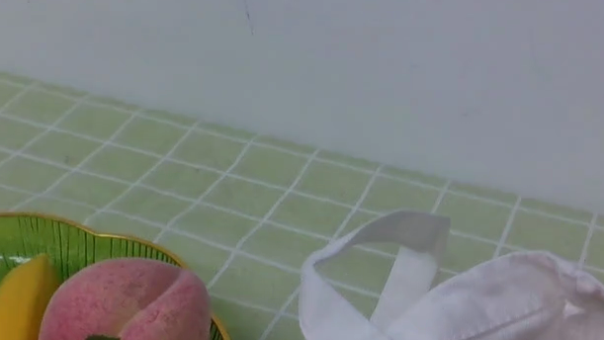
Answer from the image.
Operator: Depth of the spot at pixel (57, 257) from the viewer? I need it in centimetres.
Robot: 49.7 cm
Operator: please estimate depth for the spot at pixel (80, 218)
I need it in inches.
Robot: 22.5 in
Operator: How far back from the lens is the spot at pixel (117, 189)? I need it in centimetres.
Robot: 60.2 cm
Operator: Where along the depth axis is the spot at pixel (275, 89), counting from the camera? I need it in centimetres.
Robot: 64.8 cm
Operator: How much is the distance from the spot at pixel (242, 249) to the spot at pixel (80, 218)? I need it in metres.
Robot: 0.109 m
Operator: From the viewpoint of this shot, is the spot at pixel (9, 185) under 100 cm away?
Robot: Yes
